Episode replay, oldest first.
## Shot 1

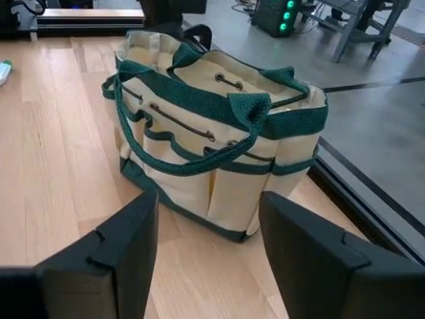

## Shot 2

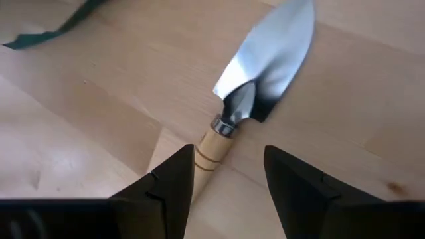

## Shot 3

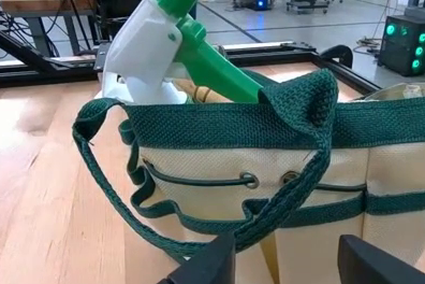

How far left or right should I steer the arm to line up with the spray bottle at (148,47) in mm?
left 62
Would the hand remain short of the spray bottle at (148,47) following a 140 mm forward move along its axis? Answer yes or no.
No
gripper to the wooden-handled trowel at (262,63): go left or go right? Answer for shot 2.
right
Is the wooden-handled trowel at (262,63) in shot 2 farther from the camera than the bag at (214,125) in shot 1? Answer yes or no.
No
